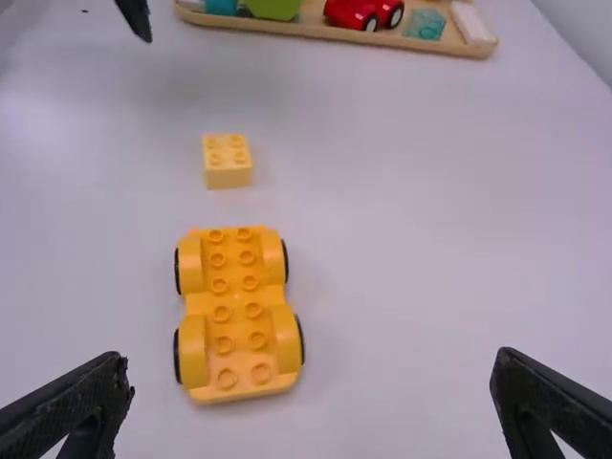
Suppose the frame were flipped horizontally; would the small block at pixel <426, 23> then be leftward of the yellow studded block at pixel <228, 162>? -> yes
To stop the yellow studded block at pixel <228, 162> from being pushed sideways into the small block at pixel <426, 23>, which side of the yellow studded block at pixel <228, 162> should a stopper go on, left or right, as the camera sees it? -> right
